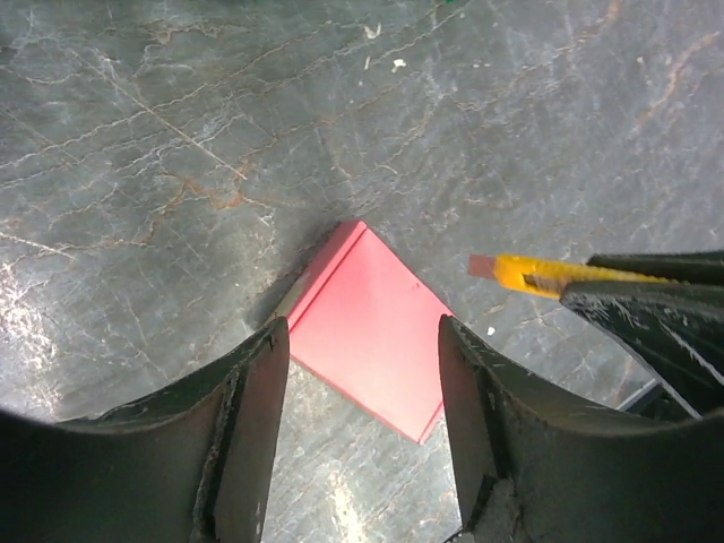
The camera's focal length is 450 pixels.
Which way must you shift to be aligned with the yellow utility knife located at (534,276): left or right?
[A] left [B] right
B
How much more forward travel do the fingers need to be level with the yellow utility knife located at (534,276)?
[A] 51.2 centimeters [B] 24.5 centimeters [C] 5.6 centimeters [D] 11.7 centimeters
C
